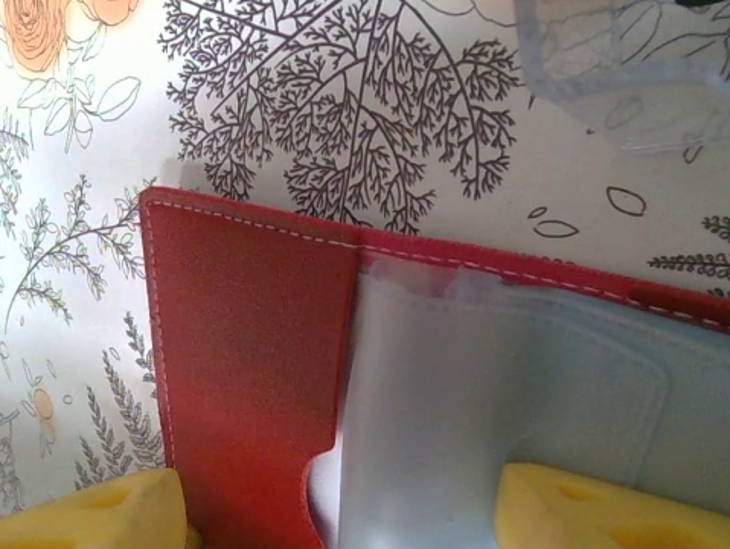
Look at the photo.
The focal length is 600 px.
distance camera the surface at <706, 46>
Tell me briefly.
Maybe 72mm.

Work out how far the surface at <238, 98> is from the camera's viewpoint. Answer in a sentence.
I'd estimate 120mm.

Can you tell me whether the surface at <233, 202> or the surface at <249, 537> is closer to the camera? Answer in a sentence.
It's the surface at <233, 202>.

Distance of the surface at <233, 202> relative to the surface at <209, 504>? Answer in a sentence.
My estimate is 77mm.

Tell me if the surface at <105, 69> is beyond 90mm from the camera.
yep

